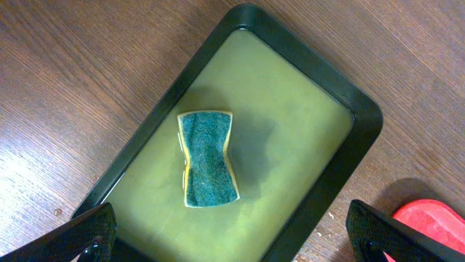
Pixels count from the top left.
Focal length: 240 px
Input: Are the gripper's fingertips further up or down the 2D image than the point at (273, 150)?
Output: down
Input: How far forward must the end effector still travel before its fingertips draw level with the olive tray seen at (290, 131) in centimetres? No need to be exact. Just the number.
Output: 16
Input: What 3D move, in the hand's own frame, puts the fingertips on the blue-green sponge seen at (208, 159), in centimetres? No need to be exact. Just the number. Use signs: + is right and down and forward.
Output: (-2, 5, 12)
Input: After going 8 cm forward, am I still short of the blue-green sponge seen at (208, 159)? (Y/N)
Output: Y
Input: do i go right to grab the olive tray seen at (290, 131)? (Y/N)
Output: Y
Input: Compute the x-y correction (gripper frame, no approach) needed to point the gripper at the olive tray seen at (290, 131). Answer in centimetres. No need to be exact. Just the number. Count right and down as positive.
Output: (6, 4)
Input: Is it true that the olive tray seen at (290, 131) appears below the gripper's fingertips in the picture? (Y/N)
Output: N
